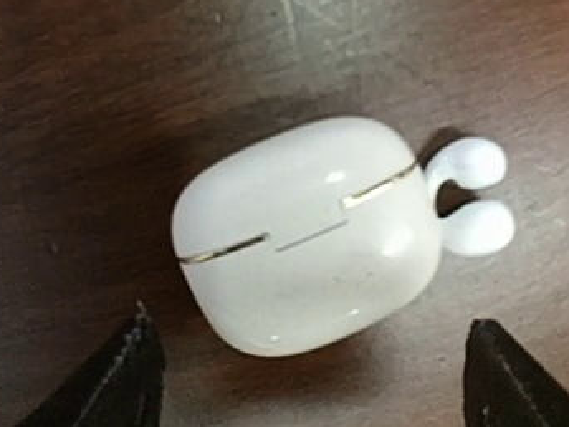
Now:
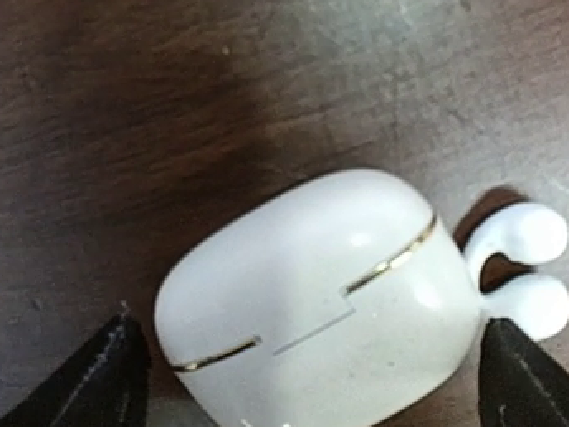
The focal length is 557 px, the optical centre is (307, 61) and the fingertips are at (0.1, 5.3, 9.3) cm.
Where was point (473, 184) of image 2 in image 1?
[425, 125]
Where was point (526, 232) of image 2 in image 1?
[472, 163]
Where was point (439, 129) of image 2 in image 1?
[393, 80]
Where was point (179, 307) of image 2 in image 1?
[200, 207]
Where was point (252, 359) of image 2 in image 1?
[257, 254]
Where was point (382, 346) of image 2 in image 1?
[366, 257]
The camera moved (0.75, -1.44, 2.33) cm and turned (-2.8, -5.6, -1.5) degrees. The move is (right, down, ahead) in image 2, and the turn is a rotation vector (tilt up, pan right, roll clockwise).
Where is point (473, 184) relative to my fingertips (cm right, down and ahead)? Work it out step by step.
In image 1: (425, 125)
Lens distortion: small
Corrected for the turn = (425, 125) rotated by (2.8, 5.6, 1.5) degrees = (481, 103)
Shift in y = 103 - 184 = -81 px
Pixels from centre = 103 - 61 = 42 px
Depth = (focal length × move down - pixels from centre × move ahead) / shift = (557 × (-1.44) - 42 × 2.33) / (-81) = (-802.08 - 97.86) / (-81) = -899.94 / (-81) = 11.1 cm
Right of the camera ≈ 3.5 cm
Down from the camera ≈ 2.6 cm
From the fingertips = (right, down, depth) - fingertips = (3.5, 2.6, 11.1) - (0.1, 5.3, 9.3) = (3.4, -2.7, 1.8) cm
Would closing now pinch that exact spot? no
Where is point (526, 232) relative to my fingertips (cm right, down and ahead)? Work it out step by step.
In image 1: (472, 163)
Lens distortion: too large to triangulate
Depth by eye ≈ 9.7 cm
Right of the camera ≈ 4.2 cm
Down from the camera ≈ 3.2 cm
From the fingertips = (right, down, depth) - fingertips = (4.2, 3.2, 9.7) - (0.1, 5.3, 9.3) = (4.1, -2.1, 0.4) cm
Would closing now pinch that exact spot? maybe
